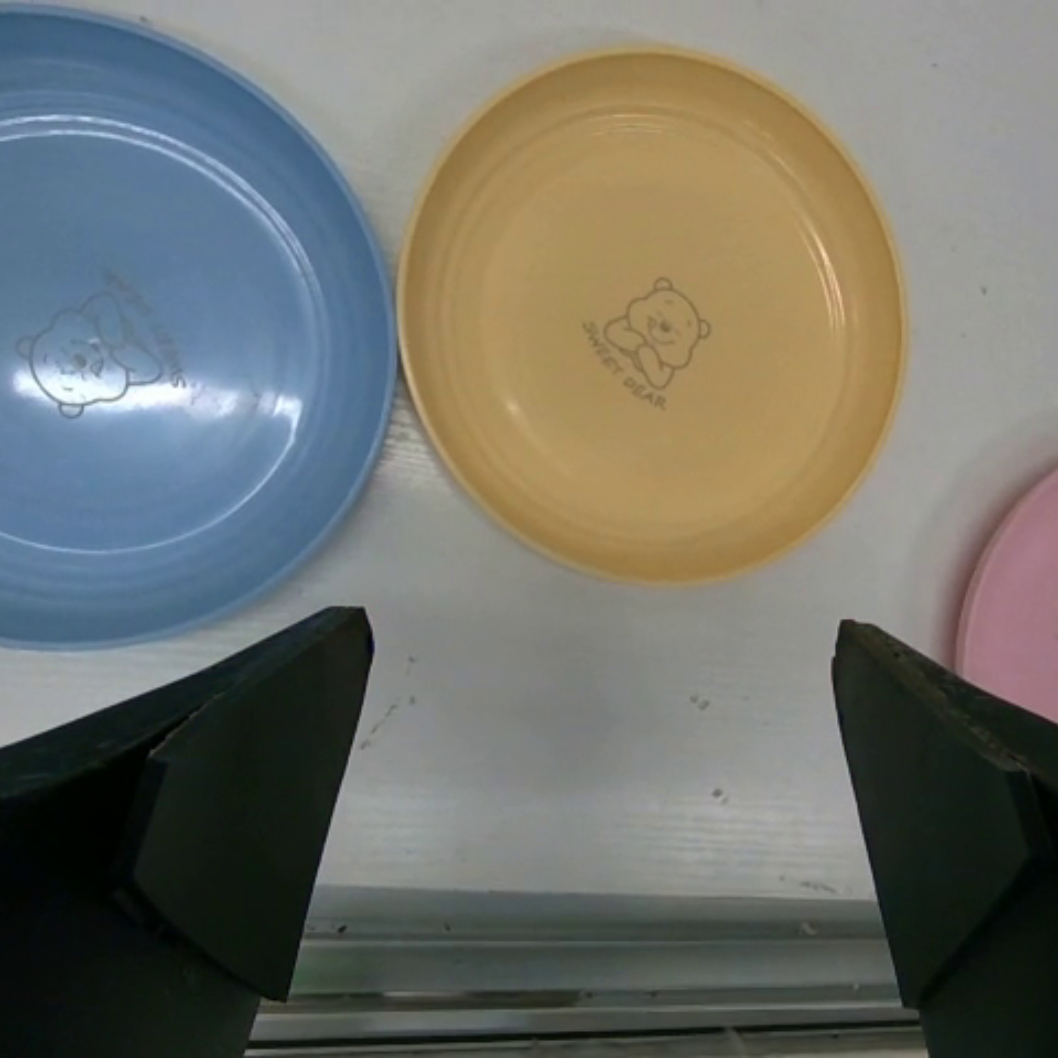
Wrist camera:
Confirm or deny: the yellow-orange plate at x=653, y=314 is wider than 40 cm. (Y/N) N
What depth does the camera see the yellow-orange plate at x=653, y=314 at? 34.0 cm
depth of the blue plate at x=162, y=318 29.1 cm
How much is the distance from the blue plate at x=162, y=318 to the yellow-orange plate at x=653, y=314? 17.5 cm
